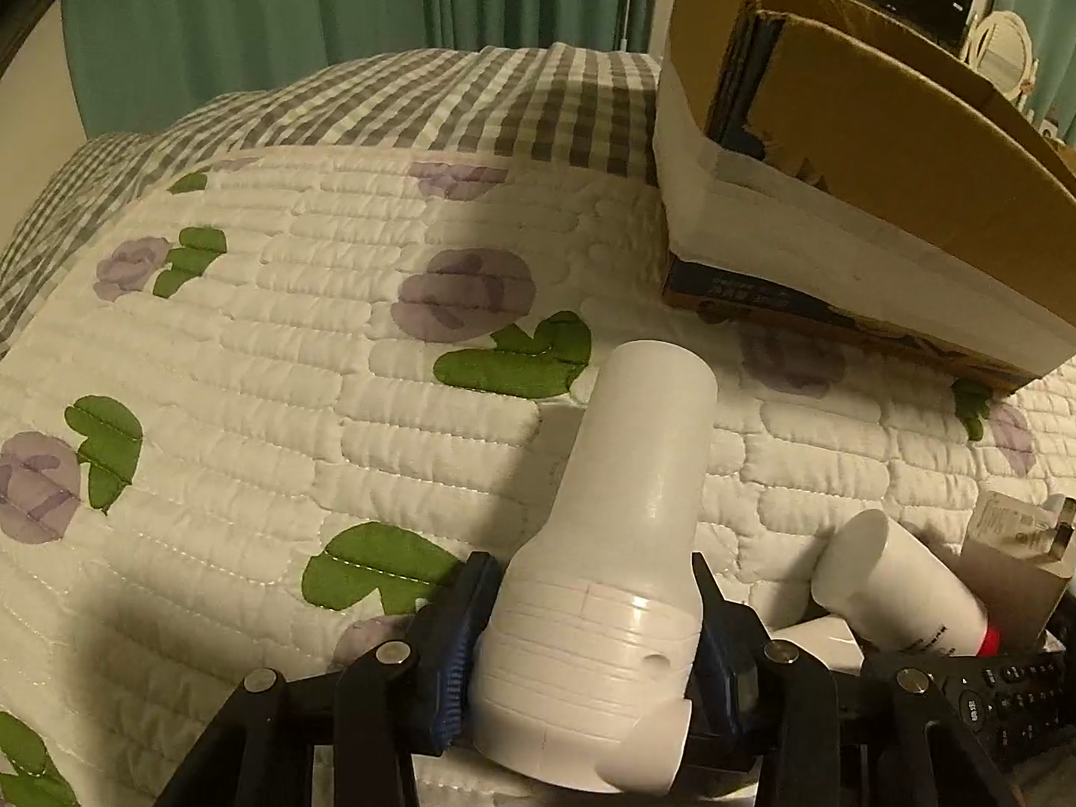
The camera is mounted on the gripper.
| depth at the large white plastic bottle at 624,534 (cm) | 8 |
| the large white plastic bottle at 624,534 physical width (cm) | 3 |
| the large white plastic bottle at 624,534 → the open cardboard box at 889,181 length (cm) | 11 |
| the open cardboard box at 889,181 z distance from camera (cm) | 8 |
